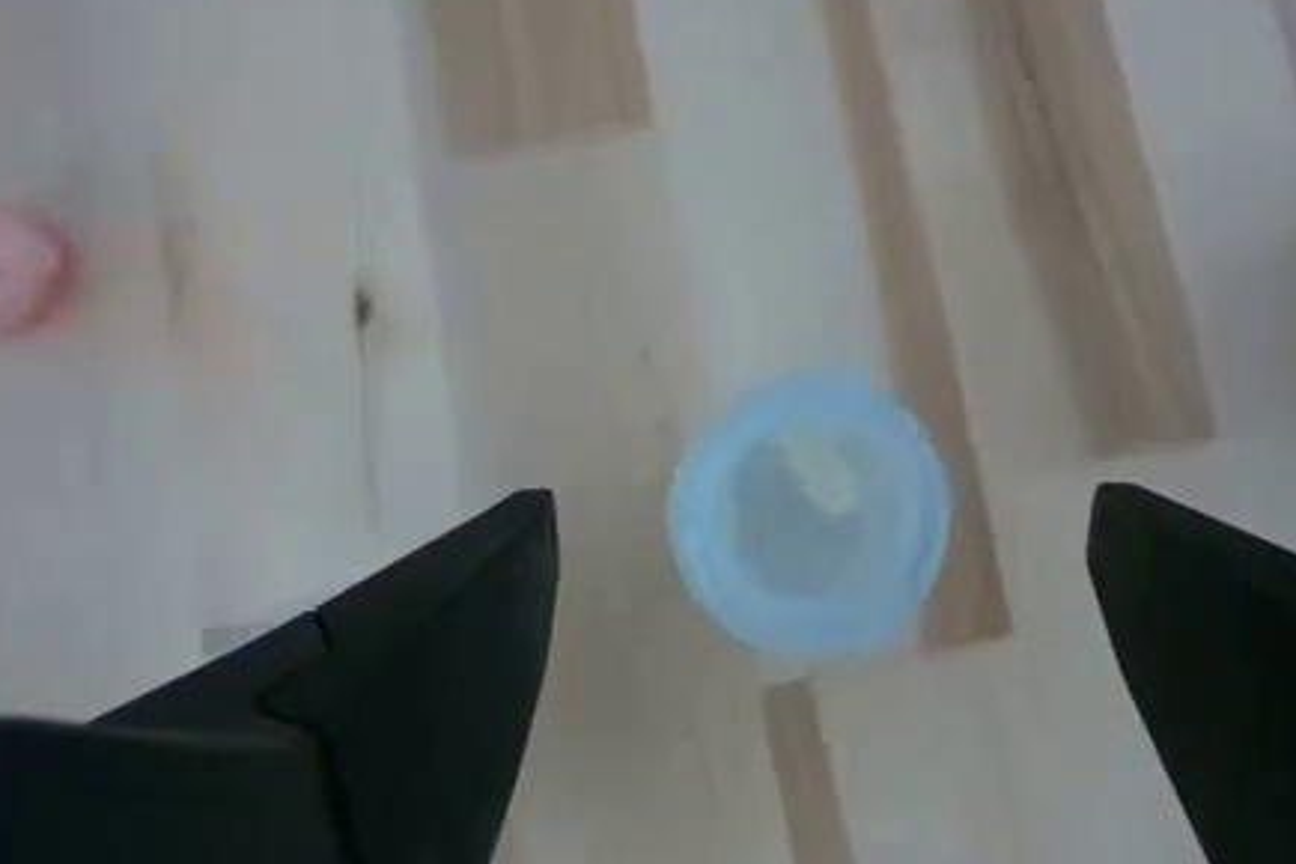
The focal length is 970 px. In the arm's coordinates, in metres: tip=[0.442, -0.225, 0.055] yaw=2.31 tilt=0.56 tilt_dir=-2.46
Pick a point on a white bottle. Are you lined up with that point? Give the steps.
White bottle: pixel (808, 525)
Going straight down, the gripper lands at: (825, 532)
Offset right in the picture ≈ -0.002 m
Offset up in the picture ≈ 0.001 m
Picture right, in the arm's axes = (cos(yaw), sin(yaw)) = (cos(2.31), sin(2.31)) = (-0.674, 0.739)
Picture up, in the arm's axes = (-sin(yaw), cos(yaw)) = (-0.739, -0.674)
Move = offset right · picture right + offset up · picture up = -0.002 · (-0.674, 0.739) + 0.001 · (-0.739, -0.674) = (0.001, -0.002) m
Goal = tip + move = (0.442, -0.225) + (0.001, -0.002) = (0.443, -0.227) m
Distance to move = √(0.001² + (-0.002)²) = 0.002 m
Lined up (within 0.02 m)? 0.002 < 0.02, so yes
